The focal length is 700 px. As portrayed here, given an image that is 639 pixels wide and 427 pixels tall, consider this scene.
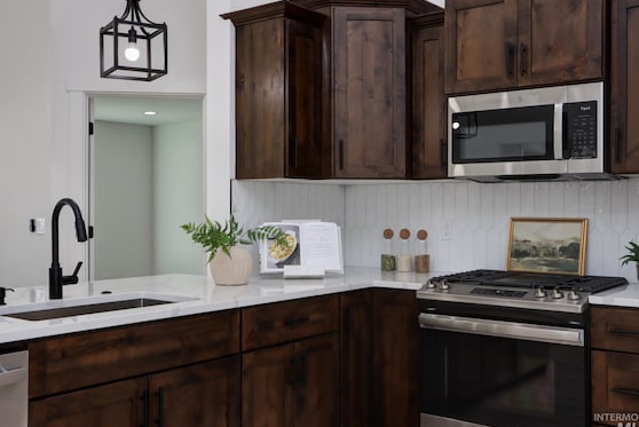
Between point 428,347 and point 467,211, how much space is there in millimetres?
955

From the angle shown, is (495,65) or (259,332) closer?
(259,332)

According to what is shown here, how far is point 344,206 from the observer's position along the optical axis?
431 centimetres

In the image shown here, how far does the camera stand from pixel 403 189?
13.3 feet

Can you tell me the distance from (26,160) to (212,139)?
73.1 inches

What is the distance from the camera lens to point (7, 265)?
4.91 metres

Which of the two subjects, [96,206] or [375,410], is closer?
[375,410]

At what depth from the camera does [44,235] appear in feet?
15.5

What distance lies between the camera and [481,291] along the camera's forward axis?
3.06 meters

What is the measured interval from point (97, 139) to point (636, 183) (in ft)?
23.6

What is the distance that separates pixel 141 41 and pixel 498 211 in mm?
2454

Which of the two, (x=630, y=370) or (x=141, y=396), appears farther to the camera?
(x=630, y=370)

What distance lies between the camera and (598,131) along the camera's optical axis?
2.95 m

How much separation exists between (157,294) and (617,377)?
6.00ft

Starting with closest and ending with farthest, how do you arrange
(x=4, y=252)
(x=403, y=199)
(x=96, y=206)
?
(x=403, y=199) < (x=4, y=252) < (x=96, y=206)

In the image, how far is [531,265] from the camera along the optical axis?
352 centimetres

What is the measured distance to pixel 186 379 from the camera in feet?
7.87

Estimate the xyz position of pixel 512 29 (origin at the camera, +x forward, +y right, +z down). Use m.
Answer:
(3.15, 0.87, -0.83)

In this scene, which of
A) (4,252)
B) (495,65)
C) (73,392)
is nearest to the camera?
(73,392)

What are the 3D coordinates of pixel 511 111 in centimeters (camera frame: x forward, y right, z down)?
(317, 87, -46)

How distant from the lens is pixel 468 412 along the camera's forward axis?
10.1ft

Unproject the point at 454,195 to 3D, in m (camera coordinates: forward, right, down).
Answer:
(3.87, 0.75, -0.10)

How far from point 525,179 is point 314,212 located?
127 centimetres
